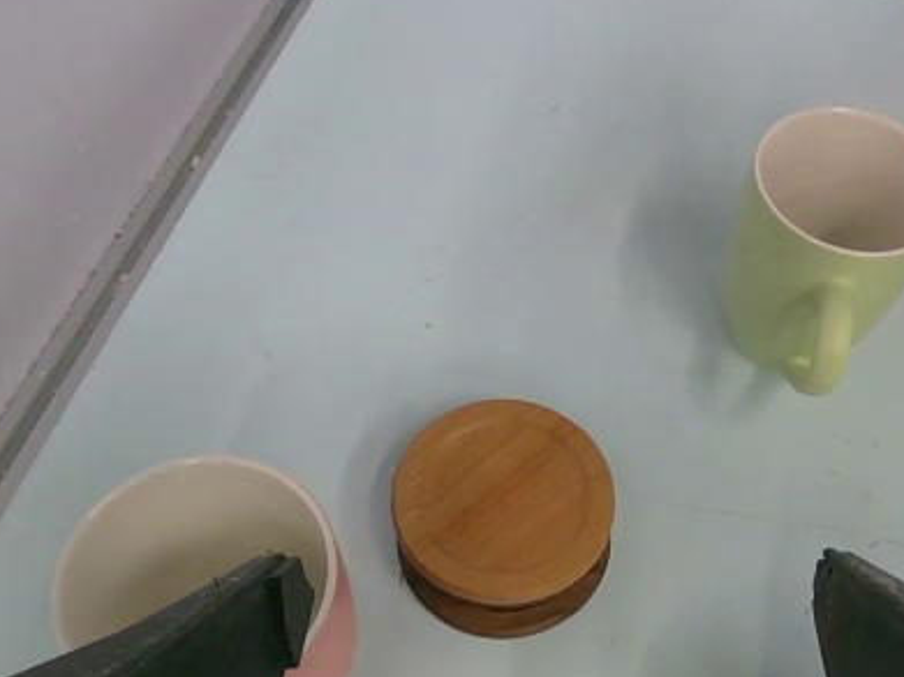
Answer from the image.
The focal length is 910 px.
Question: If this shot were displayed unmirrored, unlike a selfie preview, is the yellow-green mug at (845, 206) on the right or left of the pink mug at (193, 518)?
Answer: right

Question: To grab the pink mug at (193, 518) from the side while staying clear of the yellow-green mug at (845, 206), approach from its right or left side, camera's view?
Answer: left

